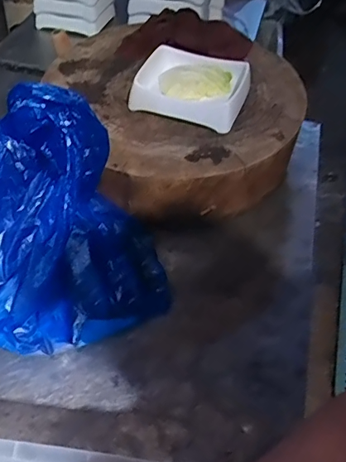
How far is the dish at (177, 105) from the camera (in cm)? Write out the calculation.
Endpoints: (137, 73), (245, 101)
Real span ~ 16.1 cm
Span in the image = sqrt((245 - 137)**2 + (101 - 73)**2) = 112 px
Focal length ~ 470 px
Distance = focal length * real span / span in the image = 470 * 16.1 / 112 = 67.6 cm
